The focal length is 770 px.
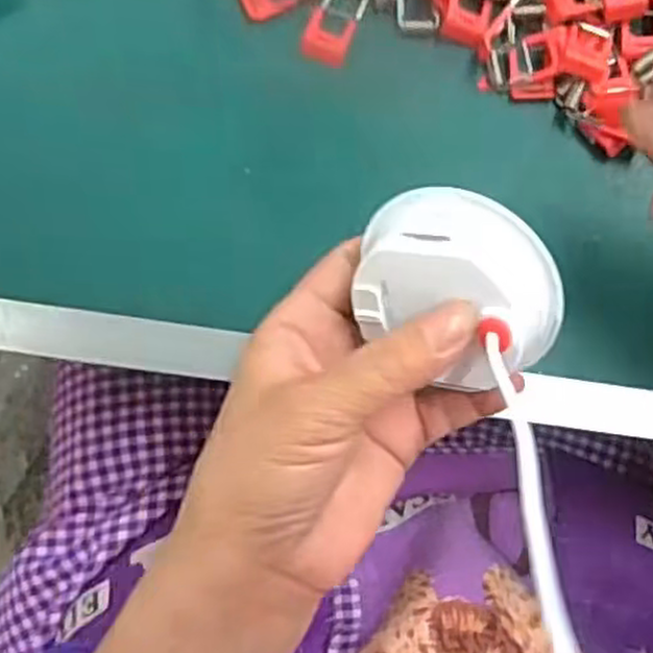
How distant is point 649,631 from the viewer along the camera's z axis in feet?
1.156

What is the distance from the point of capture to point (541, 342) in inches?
9.90

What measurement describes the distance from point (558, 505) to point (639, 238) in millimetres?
160

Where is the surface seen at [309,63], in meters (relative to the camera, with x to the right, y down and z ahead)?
(-0.003, -0.107, 0.334)

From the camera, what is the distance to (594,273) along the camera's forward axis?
30.6 cm

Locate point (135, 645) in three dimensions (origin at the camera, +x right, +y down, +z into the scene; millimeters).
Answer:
(-58, 102, 254)

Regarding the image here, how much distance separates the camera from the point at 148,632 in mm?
253

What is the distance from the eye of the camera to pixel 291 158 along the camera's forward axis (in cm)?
33.4

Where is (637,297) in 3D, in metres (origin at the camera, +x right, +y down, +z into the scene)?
(0.130, -0.012, 0.304)

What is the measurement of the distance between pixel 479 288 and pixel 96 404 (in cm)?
29.4

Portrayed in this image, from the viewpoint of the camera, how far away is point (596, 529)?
0.380 meters

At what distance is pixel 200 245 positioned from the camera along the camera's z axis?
0.334 meters

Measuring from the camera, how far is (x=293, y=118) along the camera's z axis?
13.18 inches

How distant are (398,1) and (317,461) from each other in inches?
7.73

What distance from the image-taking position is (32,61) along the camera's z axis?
34.8cm
